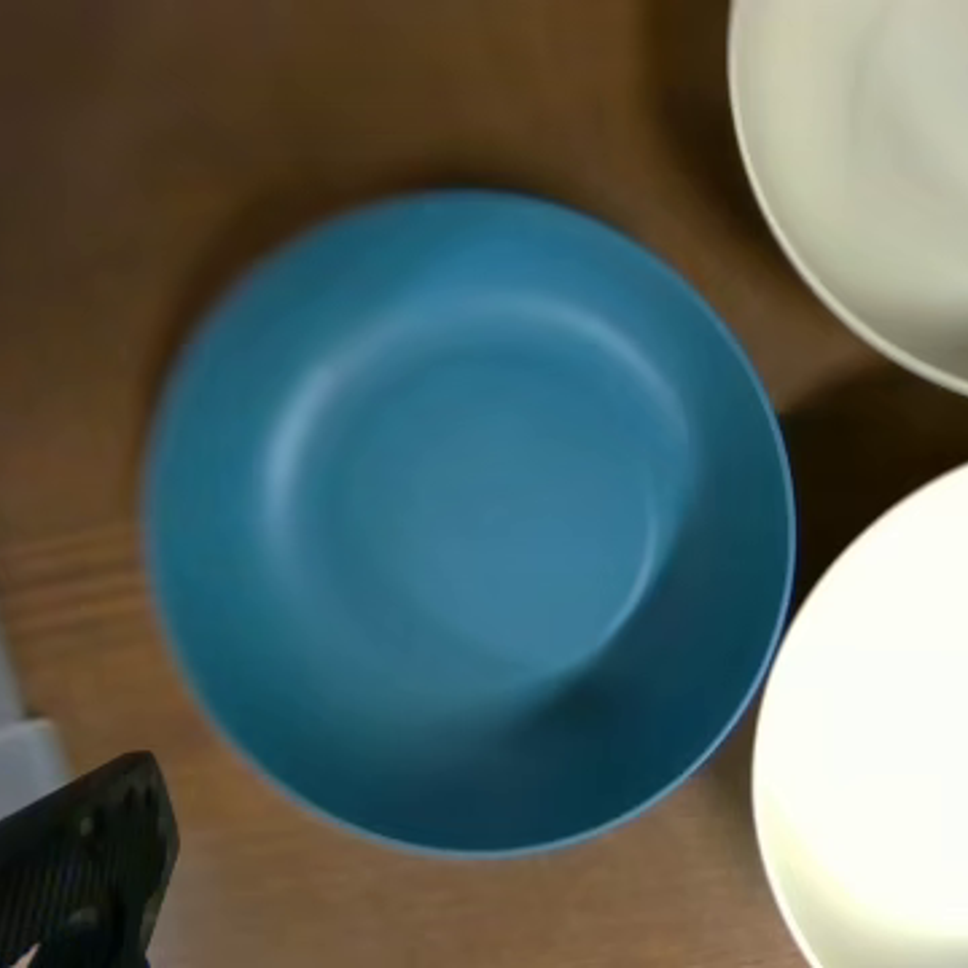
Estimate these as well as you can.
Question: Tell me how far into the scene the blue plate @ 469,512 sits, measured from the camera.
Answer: roughly 31.2 cm

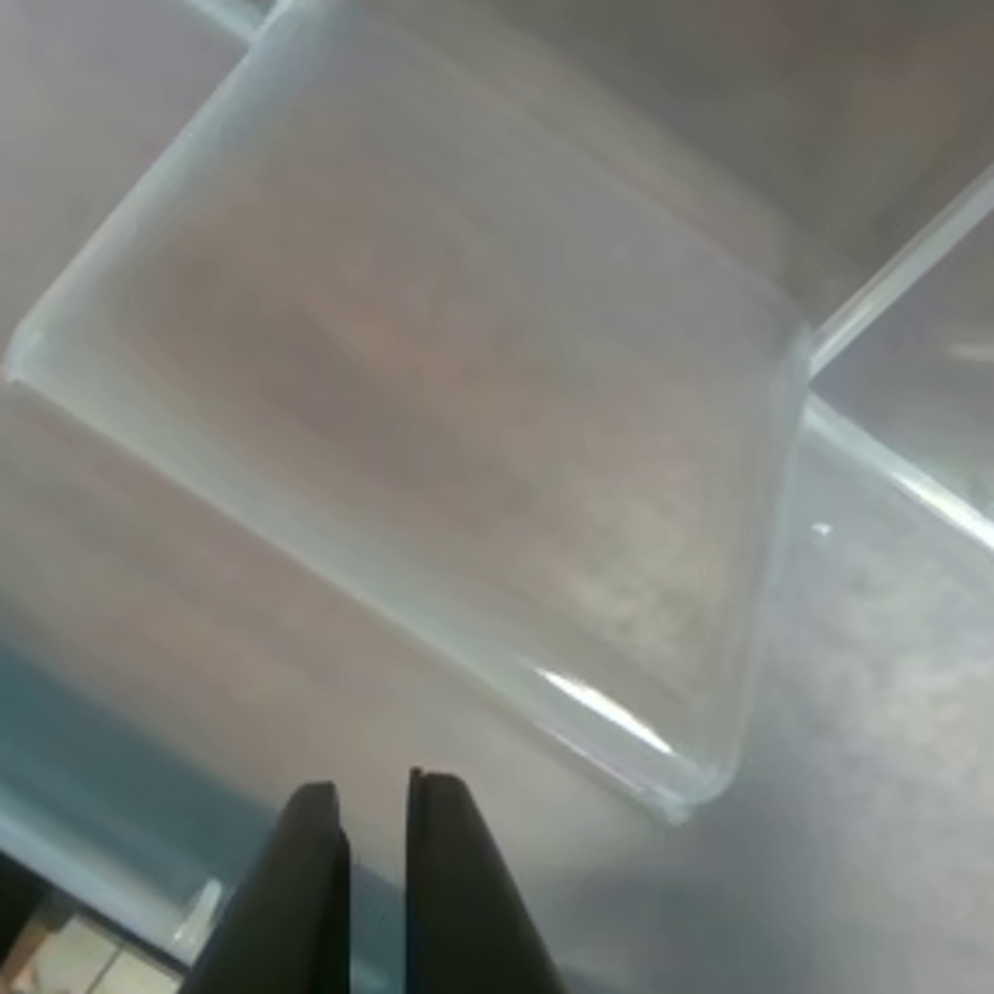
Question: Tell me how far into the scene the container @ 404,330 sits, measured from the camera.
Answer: roughly 21.6 cm

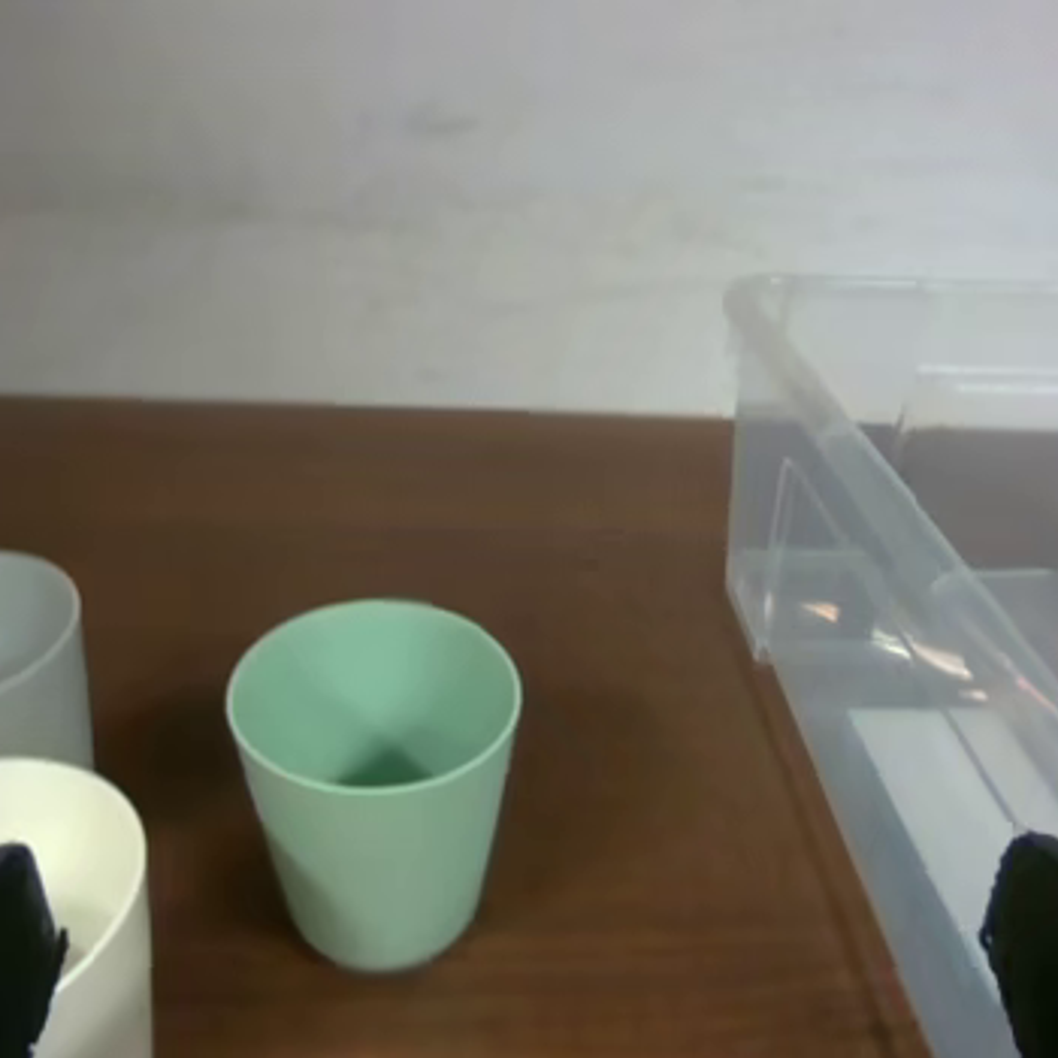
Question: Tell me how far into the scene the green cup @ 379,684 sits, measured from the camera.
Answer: roughly 30.2 cm

